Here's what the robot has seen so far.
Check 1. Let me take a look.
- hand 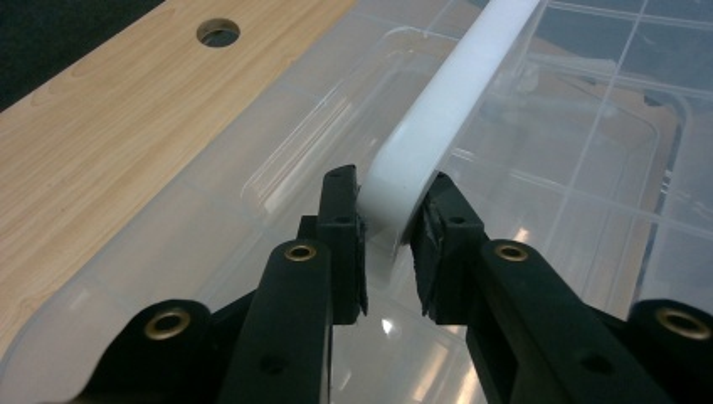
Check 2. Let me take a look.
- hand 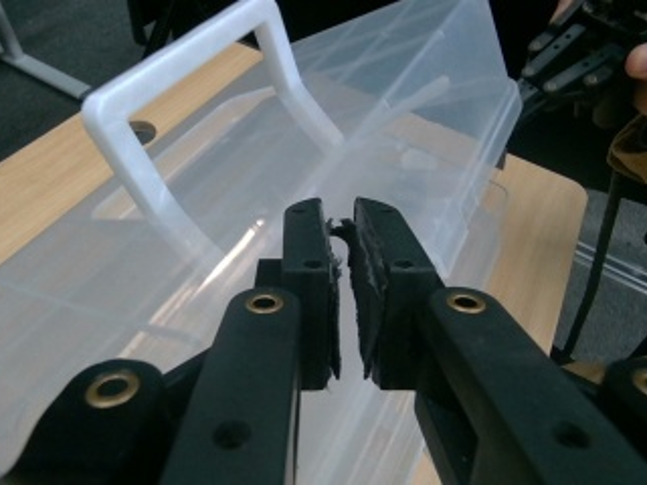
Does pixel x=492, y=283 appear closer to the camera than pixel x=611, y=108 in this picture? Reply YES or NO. NO
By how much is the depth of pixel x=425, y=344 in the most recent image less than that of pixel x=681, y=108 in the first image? 33.3 centimeters
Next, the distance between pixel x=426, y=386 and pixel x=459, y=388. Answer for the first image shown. 2.7 centimeters
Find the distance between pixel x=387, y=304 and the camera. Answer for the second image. 8.2 centimeters
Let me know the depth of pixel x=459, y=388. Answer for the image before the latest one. 28.9 centimeters
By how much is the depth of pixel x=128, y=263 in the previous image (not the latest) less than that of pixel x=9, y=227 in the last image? 12.2 centimeters
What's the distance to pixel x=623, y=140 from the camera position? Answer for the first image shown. 39.3 centimeters
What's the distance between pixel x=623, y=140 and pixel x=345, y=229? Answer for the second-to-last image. 43.2 centimeters
